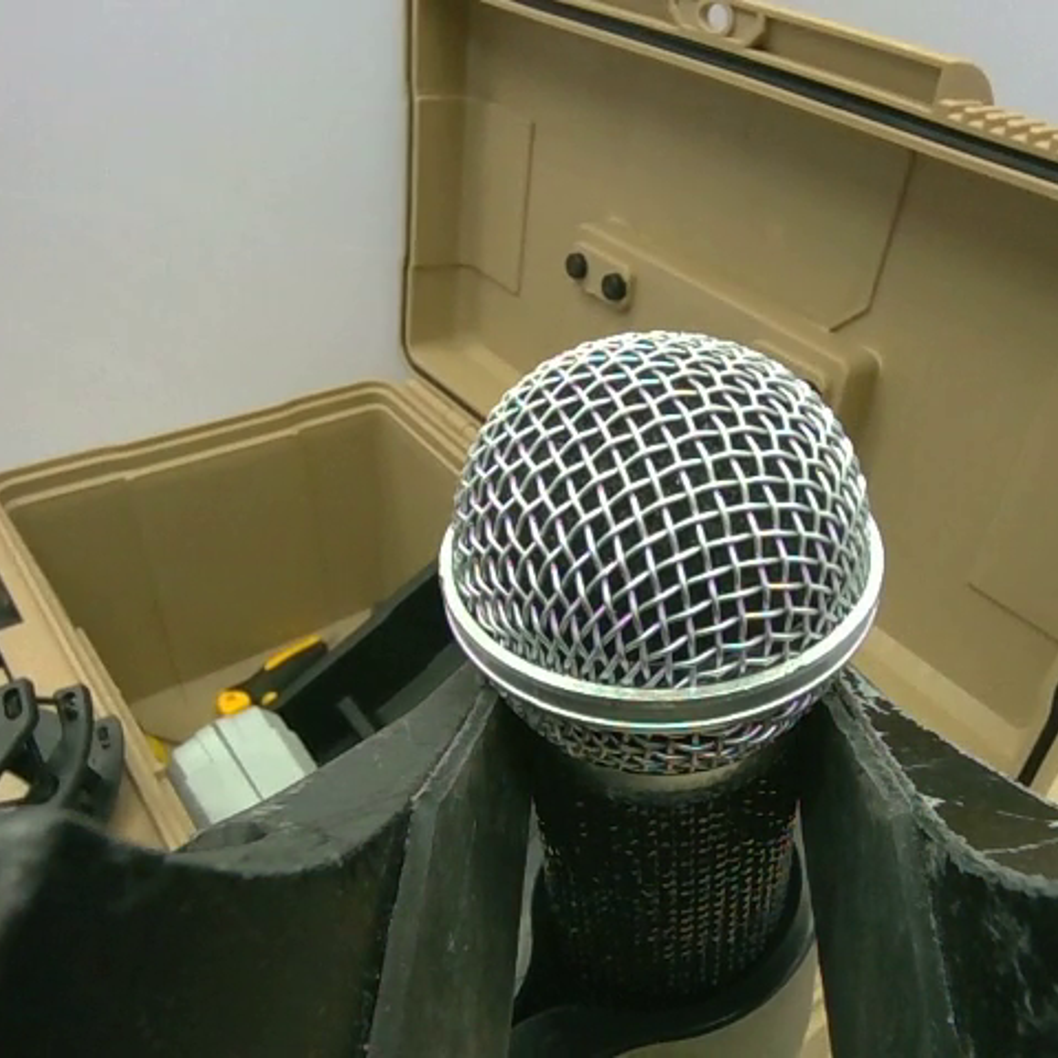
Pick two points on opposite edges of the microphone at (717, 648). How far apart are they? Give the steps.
Actual size ≈ 4.1 cm
Edge pixels: (515, 711), (877, 599)
Size in the image = sqrt((877 - 515)^2 + (711 - 599)^2) = 379 px
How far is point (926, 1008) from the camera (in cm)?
7.5
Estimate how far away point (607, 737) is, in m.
0.10
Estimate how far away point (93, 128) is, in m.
0.56
